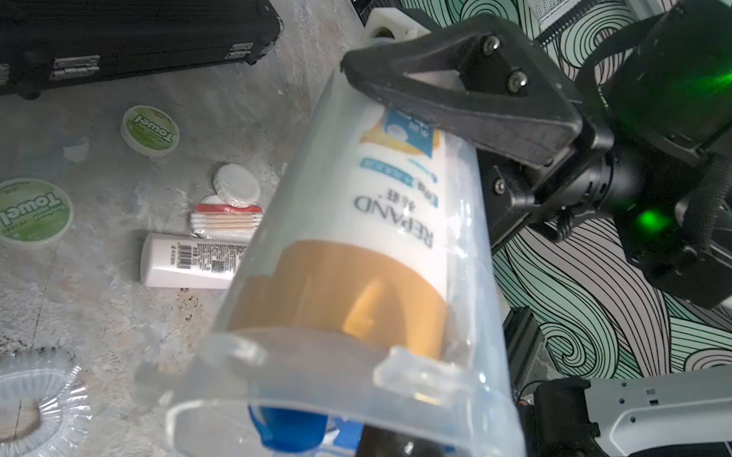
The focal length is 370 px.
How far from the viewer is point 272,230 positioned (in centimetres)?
9.7

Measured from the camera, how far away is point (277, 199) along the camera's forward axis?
0.106 m

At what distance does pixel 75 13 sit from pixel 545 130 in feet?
1.099

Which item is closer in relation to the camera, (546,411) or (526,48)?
(526,48)

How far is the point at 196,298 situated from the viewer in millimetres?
325

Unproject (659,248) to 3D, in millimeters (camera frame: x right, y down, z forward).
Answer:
(172, 11, 205)

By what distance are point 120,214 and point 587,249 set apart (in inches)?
28.08

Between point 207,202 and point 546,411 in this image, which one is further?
point 546,411

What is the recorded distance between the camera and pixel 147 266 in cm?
29.3

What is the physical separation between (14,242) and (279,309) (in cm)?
27.6

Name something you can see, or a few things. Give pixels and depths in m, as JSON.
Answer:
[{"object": "gold-capped white bottle", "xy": [375, 226], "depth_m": 0.091}]

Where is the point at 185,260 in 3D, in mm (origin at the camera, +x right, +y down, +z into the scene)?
(-141, 22, 306)

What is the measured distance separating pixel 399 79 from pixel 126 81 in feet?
1.107

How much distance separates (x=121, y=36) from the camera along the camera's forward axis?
29.7 cm

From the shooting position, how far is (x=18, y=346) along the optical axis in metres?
0.247

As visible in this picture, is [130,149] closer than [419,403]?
No

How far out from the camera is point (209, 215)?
35.6 centimetres

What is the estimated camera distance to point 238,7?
40.1 centimetres
